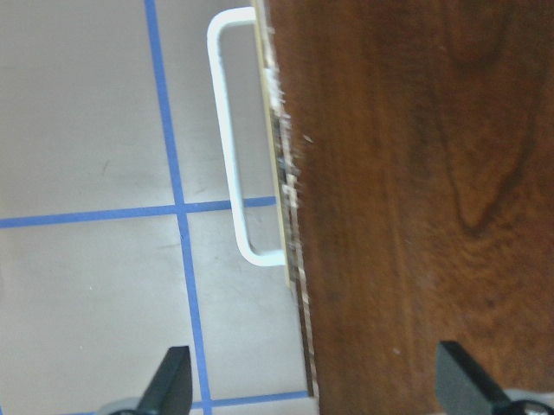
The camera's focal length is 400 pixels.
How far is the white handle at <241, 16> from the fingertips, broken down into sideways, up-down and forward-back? left: 3.7 cm, then up: 16.6 cm, then forward: 10.9 cm
